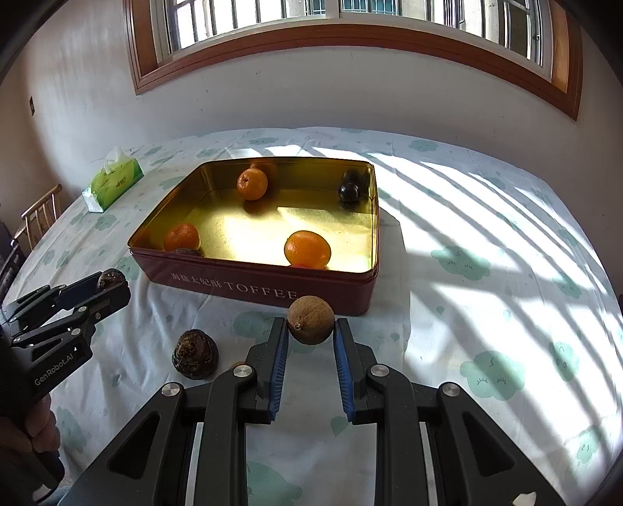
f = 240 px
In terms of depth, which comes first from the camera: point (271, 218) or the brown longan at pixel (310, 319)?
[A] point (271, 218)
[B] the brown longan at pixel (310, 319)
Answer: [B]
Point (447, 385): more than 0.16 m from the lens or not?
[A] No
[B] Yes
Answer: [A]
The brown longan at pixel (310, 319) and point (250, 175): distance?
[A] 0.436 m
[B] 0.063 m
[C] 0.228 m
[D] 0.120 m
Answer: [C]
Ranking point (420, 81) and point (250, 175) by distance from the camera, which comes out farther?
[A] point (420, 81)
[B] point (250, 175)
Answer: [A]
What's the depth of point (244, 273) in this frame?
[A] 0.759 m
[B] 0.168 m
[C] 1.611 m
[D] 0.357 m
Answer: [B]
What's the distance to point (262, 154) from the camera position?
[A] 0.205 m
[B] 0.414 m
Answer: [B]
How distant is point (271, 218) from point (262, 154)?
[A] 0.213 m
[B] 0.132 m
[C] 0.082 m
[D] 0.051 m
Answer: [A]
